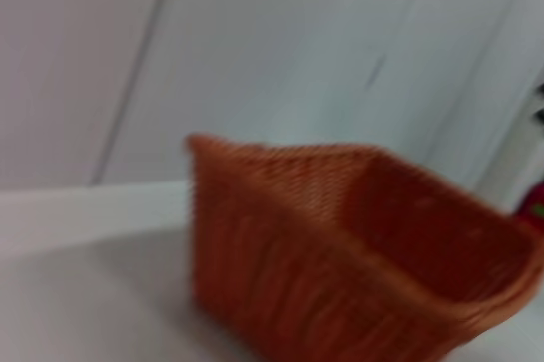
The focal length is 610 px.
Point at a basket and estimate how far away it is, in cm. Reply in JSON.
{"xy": [349, 271], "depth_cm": 30.5}
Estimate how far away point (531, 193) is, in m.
1.196
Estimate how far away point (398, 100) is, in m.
0.915
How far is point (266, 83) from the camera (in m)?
0.627
